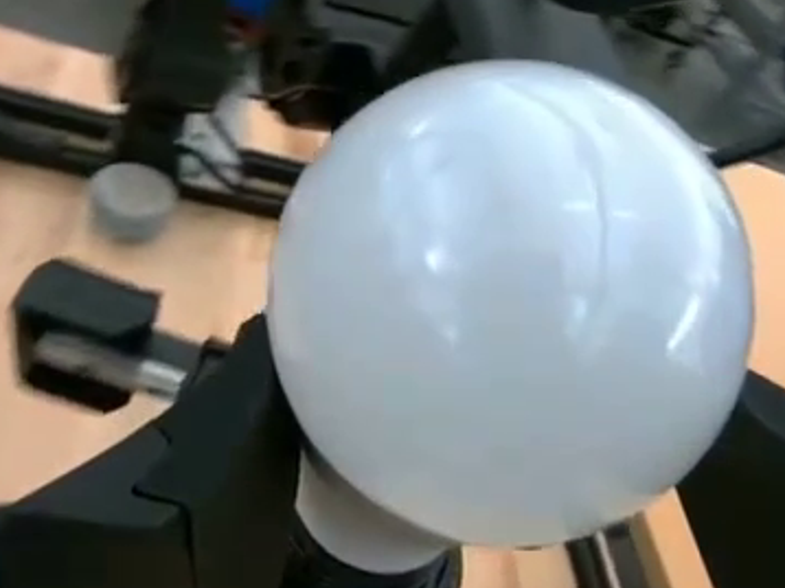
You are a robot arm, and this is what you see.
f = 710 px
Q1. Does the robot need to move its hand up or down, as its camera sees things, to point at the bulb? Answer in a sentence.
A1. For the jaws to point directly at the bulb, the camera frame direction is up.

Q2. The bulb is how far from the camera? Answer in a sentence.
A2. The bulb appears at a camera distance of 74 mm.

